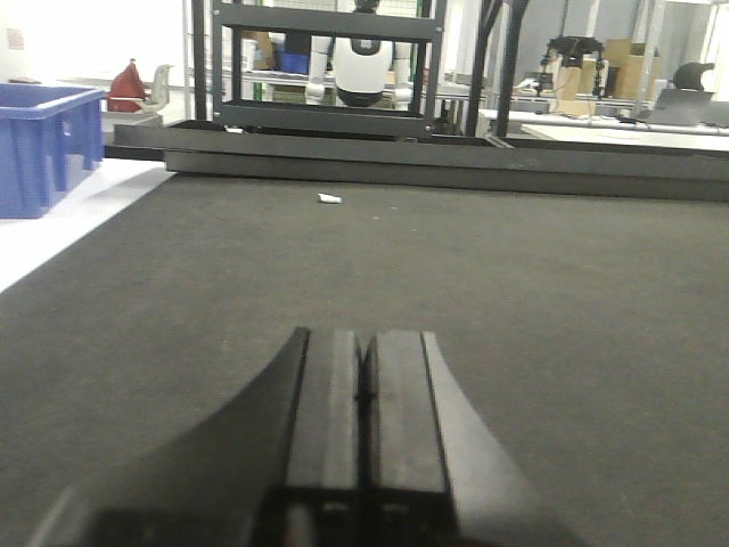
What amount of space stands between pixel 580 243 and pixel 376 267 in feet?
1.010

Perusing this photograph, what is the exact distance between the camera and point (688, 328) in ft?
1.697

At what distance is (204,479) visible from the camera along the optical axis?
68 millimetres

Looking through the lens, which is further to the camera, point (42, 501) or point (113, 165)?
point (113, 165)

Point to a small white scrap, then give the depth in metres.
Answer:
(328, 198), 0.875 metres

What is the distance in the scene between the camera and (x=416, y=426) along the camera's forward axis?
0.085 metres

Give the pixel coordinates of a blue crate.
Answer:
(46, 143)

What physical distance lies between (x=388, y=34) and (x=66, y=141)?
38.29 inches

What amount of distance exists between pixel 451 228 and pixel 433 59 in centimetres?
101.9

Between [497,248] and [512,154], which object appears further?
[512,154]

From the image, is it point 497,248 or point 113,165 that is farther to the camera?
point 113,165

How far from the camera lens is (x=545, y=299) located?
1.848 ft

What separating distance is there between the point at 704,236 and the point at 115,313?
2.583 ft

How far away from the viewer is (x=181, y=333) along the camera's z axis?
0.451m

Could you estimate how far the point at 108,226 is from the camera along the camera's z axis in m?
0.720

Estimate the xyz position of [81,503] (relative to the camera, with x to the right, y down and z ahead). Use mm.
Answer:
(-29, 27, 60)

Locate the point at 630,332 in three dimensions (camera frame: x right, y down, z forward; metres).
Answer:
(0.247, 0.074, 0.502)

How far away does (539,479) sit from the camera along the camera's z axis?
12.29 inches

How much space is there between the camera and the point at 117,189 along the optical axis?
1.023 m
